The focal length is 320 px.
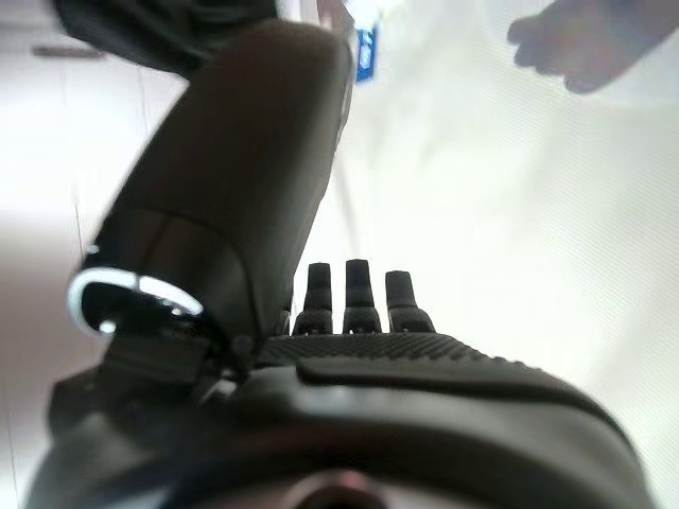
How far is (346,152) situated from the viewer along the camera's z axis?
1.823 feet

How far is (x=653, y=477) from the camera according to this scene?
240 millimetres
